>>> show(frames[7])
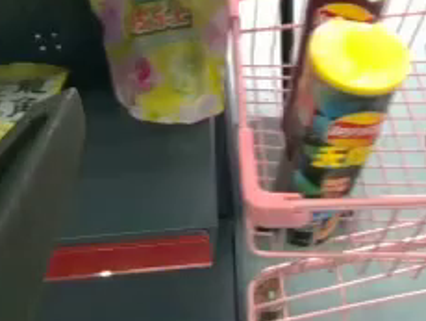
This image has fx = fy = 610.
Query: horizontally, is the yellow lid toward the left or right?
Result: right
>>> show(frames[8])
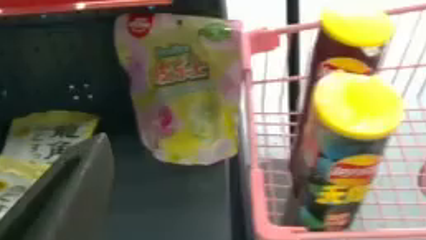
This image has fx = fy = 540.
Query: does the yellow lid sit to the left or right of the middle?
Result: right
